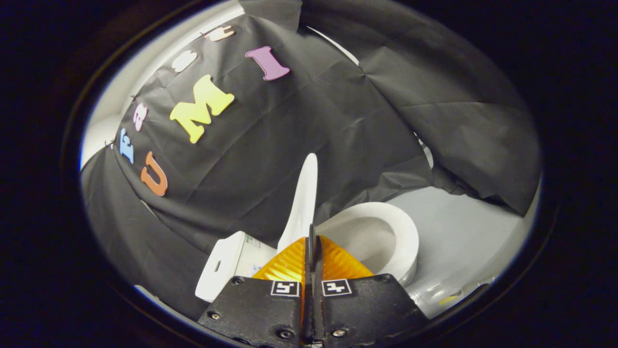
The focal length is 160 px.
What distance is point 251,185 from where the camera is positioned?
3.047 ft

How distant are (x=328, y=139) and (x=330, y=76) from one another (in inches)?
17.73

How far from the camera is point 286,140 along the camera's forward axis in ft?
2.85

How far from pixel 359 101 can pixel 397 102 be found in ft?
0.76

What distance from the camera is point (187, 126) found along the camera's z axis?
0.66m

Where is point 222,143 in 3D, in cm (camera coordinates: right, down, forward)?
(-52.7, -21.9, 77.5)

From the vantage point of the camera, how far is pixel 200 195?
2.810ft

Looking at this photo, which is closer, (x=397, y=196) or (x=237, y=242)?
(x=237, y=242)

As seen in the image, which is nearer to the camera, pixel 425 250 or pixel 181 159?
pixel 425 250

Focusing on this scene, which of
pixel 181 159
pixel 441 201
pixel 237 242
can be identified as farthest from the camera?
pixel 181 159

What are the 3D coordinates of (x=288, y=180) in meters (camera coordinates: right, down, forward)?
(-0.156, 0.027, 0.967)

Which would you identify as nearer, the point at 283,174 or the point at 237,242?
the point at 237,242

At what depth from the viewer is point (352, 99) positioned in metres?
0.77

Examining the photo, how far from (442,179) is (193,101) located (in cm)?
156.0

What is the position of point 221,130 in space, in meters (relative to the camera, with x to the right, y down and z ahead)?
(-0.526, -0.299, 0.745)

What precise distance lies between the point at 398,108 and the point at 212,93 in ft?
3.42

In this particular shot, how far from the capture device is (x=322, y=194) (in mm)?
1060

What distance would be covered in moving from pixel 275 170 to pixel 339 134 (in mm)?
463

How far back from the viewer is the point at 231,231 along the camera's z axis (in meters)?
1.03

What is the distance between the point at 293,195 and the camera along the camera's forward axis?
101.9cm

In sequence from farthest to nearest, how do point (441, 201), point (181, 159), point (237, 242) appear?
point (181, 159)
point (441, 201)
point (237, 242)

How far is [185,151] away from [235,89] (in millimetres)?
532

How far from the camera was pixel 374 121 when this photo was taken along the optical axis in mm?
820
